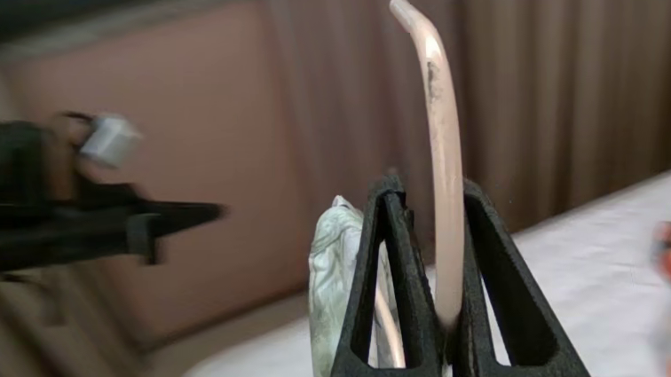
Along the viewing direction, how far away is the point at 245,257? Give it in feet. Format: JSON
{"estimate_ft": 6.5}
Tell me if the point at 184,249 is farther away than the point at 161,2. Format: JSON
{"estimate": true}
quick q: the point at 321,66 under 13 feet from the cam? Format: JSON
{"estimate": true}
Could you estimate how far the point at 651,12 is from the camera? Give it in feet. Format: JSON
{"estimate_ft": 5.9}
